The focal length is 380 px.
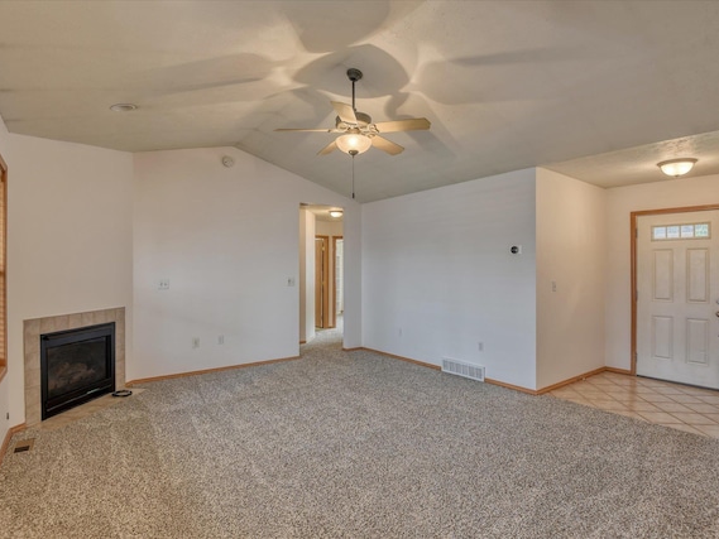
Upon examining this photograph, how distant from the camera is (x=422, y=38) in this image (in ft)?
8.58

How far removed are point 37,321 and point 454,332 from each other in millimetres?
4579

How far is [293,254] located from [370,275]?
1402mm

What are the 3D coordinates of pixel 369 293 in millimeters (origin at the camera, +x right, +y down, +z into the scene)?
(169, 409, 6566)

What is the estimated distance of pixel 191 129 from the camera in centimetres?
409

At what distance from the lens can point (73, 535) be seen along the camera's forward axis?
2.02 metres

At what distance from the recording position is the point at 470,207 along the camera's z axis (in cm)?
494

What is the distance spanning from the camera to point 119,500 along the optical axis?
7.62ft

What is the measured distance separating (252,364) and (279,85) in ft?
12.6

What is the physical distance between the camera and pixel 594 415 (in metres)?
3.70

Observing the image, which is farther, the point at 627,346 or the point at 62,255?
the point at 627,346

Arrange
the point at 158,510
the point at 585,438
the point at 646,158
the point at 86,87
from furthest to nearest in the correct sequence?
1. the point at 646,158
2. the point at 585,438
3. the point at 86,87
4. the point at 158,510

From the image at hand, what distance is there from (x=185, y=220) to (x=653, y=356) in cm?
636

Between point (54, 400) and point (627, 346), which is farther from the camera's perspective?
point (627, 346)

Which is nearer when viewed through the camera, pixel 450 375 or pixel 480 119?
pixel 480 119

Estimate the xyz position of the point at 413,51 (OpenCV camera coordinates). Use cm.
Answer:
(39, -157, 276)

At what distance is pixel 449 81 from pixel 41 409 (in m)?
4.63

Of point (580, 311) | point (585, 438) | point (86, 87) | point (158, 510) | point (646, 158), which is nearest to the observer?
point (158, 510)

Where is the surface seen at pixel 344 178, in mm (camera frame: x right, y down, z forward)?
(-227, -1346, 5677)

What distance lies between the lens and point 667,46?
235 cm

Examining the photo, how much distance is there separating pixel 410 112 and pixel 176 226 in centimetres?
331

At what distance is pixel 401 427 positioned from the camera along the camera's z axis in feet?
11.1

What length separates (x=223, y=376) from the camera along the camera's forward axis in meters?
5.00
